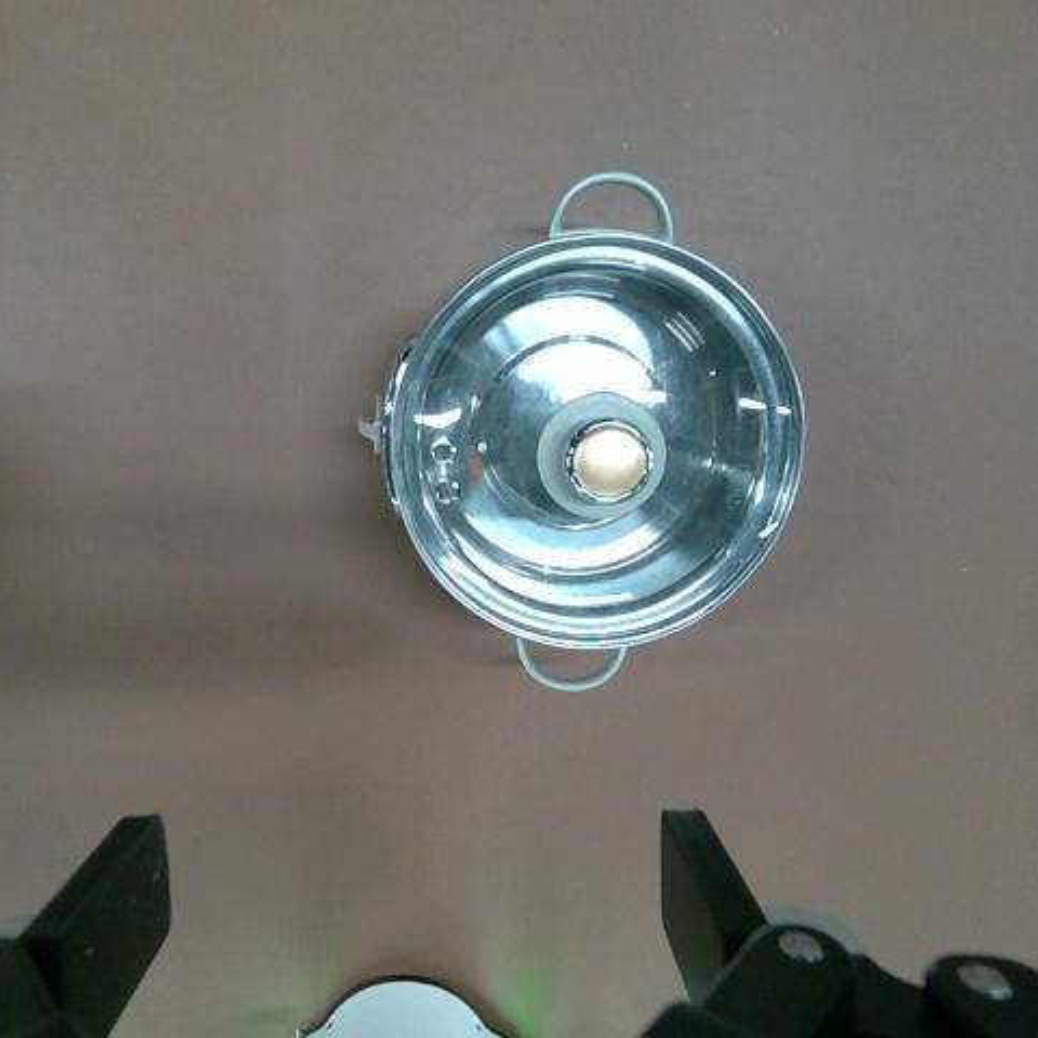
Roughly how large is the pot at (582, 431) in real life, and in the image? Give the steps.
Physical size ≈ 23.9 cm
Edge pixels: (441, 581), (751, 301)
Apparent size = √((751 − 441)² + (581 − 301)²) = 418 px
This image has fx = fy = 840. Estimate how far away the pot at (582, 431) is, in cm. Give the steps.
Distance from the camera = focal length × physical size / apparent size = 840 × 23.9 / 418 = 48.0 cm
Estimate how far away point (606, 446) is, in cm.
43.3
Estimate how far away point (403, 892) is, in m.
0.69
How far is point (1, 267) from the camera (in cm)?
59.2
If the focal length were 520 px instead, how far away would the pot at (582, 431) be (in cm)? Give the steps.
Distance from the camera = focal length × physical size / apparent size = 520 × 23.9 / 418 = 29.7 cm
